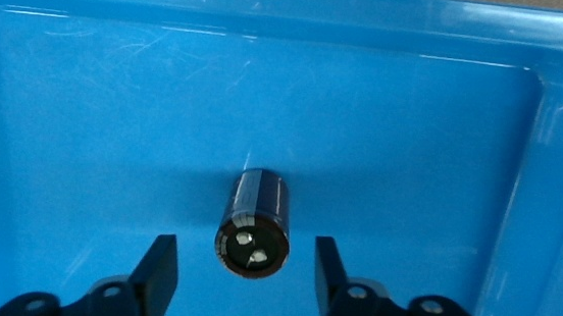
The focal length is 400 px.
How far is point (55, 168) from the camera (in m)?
0.203
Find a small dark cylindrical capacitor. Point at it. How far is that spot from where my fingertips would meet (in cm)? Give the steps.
Where the fingertips would meet: pixel (244, 269), depth ≈ 16.4 cm
Small dark cylindrical capacitor: pixel (251, 244), depth ≈ 15.4 cm
Forward = object depth - fingertip depth = 15.4 - 16.4 = -1.0 cm
Right of the fingertips ≈ 0.3 cm
Down from the fingertips ≈ -1.4 cm
Distance = √(forward² + right² + down²) = √((-1.0)² + 0.3² + (-1.4)²) = 1.7 cm
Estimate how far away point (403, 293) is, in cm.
21.5
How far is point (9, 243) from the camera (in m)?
0.217
